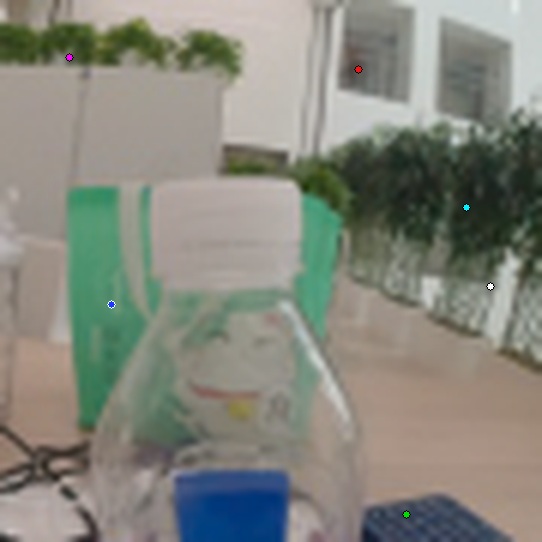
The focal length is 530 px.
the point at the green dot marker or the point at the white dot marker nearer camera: the point at the green dot marker
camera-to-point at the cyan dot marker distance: 11 ft
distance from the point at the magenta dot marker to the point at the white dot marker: 10 ft
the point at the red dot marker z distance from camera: 22 ft
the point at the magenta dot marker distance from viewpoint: 9 ft
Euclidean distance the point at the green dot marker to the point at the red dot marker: 24 ft
